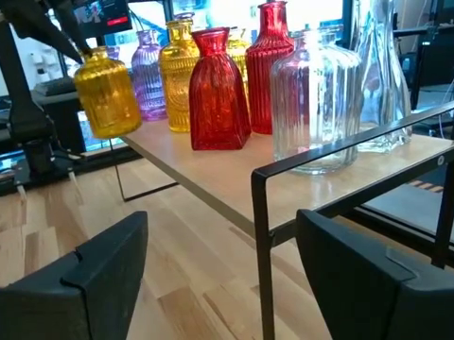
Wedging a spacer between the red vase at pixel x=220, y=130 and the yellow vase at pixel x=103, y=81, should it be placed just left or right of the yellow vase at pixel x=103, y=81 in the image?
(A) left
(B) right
(B)
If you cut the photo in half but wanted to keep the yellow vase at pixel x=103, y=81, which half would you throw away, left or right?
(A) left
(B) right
(B)
